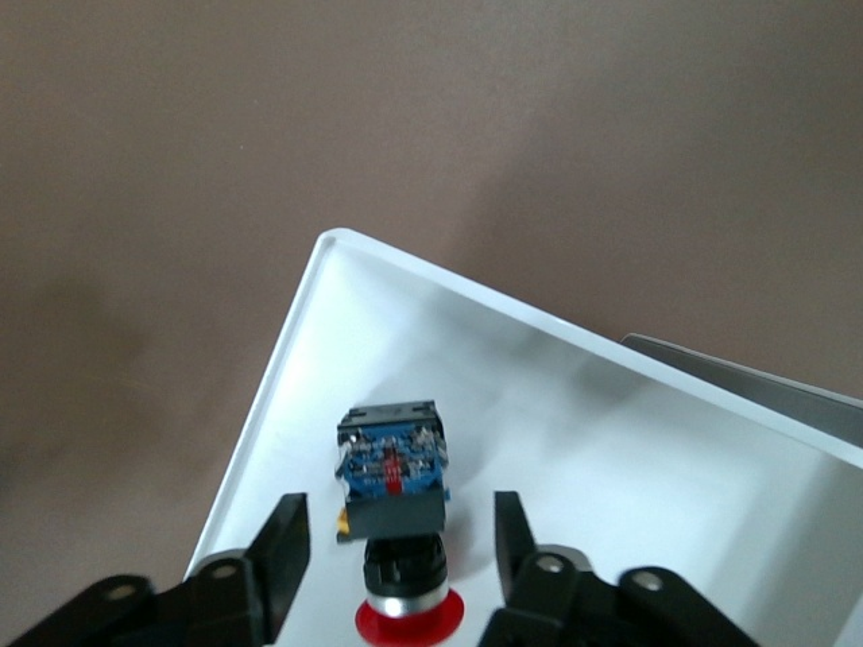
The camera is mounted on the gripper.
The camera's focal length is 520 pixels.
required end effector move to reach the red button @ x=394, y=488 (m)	left 0.003, up 0.005, forward 0.010
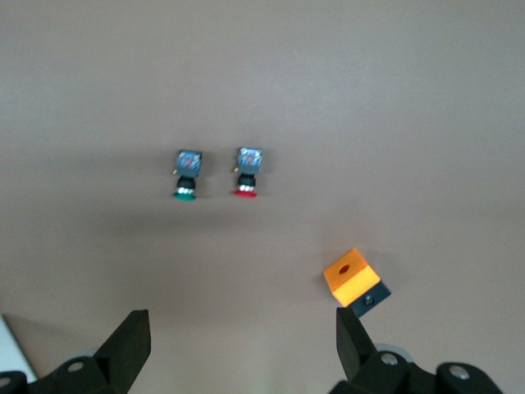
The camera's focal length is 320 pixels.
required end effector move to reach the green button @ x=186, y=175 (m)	left 0.108, up 0.057, forward 0.344
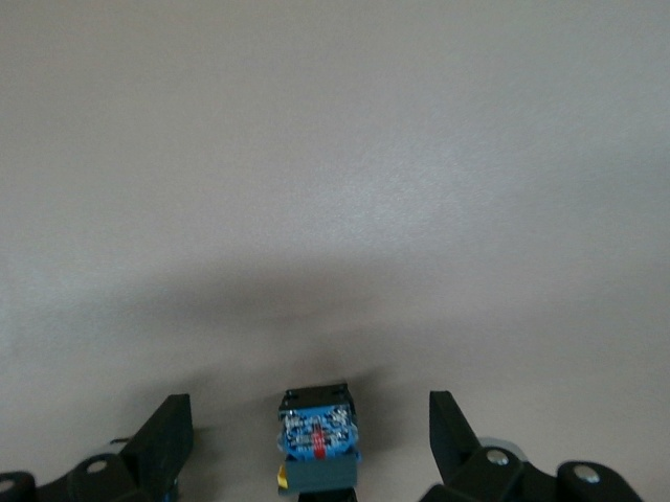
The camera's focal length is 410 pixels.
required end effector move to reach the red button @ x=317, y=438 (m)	right 0.002, down 0.024, forward 0.011
